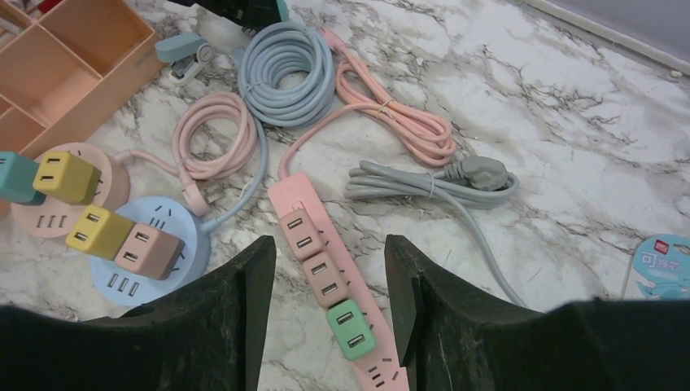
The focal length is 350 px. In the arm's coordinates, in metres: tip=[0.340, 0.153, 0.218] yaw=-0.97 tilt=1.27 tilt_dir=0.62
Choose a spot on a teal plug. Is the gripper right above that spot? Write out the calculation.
Teal plug: at (18, 166)
Spot straight below the gripper: (348, 287)
Offset right in the image ≈ -0.311 m
Offset up in the image ≈ 0.117 m
Image right, in the arm's axes = (cos(yaw), sin(yaw)) = (cos(-0.97), sin(-0.97)) = (0.565, -0.825)
Image up, in the arm's axes = (-sin(yaw), cos(yaw)) = (0.825, 0.565)
Move = offset right * image right + offset up * image up = -0.311 * (0.565, -0.825) + 0.117 * (0.825, 0.565) = (-0.079, 0.323) m
Goal = tip + move = (0.340, 0.153) + (-0.079, 0.323) = (0.261, 0.476) m
Length of the move = sqrt((-0.079)^2 + 0.323^2) = 0.333 m
Lined up (within 0.02 m)? 0.333 >= 0.02, so no
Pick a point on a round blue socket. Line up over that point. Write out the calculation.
Round blue socket: at (130, 289)
Spot straight below the gripper: (348, 287)
Offset right in the image ≈ -0.204 m
Offset up in the image ≈ 0.008 m
Image right, in the arm's axes = (cos(yaw), sin(yaw)) = (cos(-0.97), sin(-0.97)) = (0.565, -0.825)
Image up, in the arm's axes = (-sin(yaw), cos(yaw)) = (0.825, 0.565)
Move = offset right * image right + offset up * image up = -0.204 * (0.565, -0.825) + 0.008 * (0.825, 0.565) = (-0.109, 0.173) m
Goal = tip + move = (0.340, 0.153) + (-0.109, 0.173) = (0.231, 0.326) m
Length of the move = sqrt((-0.109)^2 + 0.173^2) = 0.204 m
Lined up to begin with (within 0.02 m)? 0.204 >= 0.02, so no
